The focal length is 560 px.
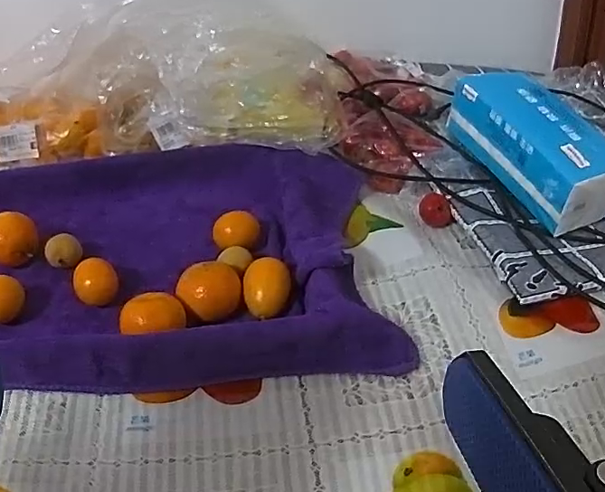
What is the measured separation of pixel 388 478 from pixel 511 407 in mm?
212

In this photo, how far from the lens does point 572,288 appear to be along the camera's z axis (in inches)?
14.18

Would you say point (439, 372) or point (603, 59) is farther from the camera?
point (603, 59)

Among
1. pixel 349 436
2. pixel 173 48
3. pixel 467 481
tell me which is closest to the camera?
pixel 467 481

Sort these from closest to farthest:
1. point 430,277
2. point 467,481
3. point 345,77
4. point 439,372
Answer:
1. point 467,481
2. point 439,372
3. point 430,277
4. point 345,77

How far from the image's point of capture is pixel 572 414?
0.997 ft

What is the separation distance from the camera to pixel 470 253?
419 millimetres

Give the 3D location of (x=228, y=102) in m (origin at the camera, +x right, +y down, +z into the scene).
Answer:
(-0.060, -0.117, 0.443)

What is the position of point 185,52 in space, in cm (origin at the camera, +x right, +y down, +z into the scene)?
(-9.5, -16.0, 43.6)

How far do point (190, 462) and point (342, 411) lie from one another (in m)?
0.092

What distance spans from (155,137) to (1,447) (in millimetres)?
303

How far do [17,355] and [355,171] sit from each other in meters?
0.299

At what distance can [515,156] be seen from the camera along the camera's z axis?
0.422 metres

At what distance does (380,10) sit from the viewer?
578mm

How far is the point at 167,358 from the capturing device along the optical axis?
1.032 ft

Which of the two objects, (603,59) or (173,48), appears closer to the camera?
(173,48)

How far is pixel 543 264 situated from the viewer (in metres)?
0.375

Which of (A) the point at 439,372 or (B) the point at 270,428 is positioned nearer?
(B) the point at 270,428

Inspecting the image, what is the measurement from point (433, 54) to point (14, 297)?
0.521m

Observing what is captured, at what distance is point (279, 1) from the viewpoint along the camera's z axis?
0.554 meters

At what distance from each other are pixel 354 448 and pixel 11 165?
16.89 inches

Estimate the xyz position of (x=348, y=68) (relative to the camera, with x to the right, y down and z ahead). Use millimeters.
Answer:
(51, -185, 564)

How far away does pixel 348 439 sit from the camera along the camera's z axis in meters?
0.301
